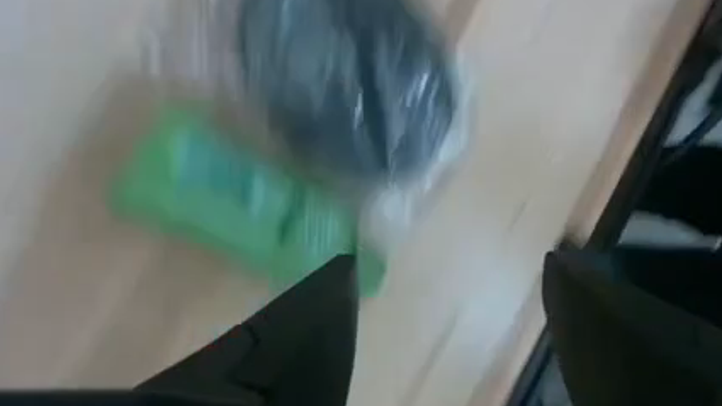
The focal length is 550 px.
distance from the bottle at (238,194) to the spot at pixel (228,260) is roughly 0.040 m
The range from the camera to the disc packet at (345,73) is 0.195 m.
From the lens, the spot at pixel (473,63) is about 0.238 m away.
